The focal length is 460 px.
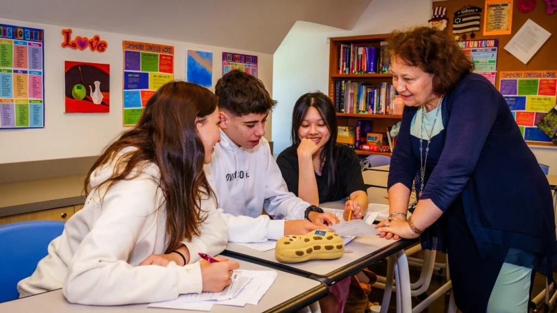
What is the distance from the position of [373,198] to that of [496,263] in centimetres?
93

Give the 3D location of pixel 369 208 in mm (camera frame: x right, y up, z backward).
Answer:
(420, -242, -2104)

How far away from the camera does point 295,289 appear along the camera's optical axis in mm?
1117

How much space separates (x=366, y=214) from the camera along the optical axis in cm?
195

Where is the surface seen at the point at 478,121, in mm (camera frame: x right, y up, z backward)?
(629, 109, -1437)

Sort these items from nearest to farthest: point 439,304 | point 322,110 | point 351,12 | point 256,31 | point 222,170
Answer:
point 222,170 < point 322,110 < point 439,304 < point 256,31 < point 351,12

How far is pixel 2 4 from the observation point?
2154mm

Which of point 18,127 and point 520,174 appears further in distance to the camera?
point 18,127

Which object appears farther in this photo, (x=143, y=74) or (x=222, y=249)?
(x=143, y=74)

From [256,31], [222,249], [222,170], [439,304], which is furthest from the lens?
[256,31]

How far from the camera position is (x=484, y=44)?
12.9 ft

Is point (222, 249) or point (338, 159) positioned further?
point (338, 159)

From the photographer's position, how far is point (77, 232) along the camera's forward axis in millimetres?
1190

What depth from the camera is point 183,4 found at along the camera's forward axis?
2814 mm

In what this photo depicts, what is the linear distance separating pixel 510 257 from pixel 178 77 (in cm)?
230

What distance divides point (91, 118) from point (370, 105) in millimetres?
2705

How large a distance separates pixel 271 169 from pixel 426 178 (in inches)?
26.7

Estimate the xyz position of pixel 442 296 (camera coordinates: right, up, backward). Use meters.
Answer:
(1.04, -0.89, -2.90)

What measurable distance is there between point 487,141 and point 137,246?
1145mm

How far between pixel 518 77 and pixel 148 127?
11.5 feet

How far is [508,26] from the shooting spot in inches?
150

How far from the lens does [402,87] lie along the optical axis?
1558 millimetres

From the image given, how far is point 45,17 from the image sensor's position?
2332 mm
